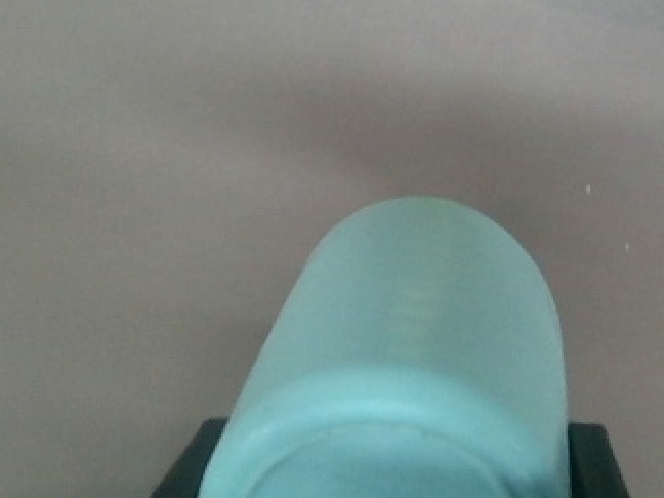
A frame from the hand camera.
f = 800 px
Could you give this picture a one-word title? Closeup
distance from camera to the cup at <404, 415> in cm? A rough figure will do. 11 cm.
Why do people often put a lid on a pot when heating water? To make it boil faster
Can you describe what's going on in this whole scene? A smooth, rounded object in a pale blue-green colour, probably a cup, sits at the bottom of the view, with dark pieces at either side that look like gripper fingers. Behind it is a plain, greyish-brown surface with soft shadows and a couple of tiny pale specks. The picture is a little blurry and dimly lit.
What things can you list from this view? There is a pale turquoise cup-like object, two dark gripper fingers, and a plain greyish-brown surface with a few tiny light specks.
How far away from the viewer does the spot at <210, 68> sit in cm? A rough figure will do. 35 cm.
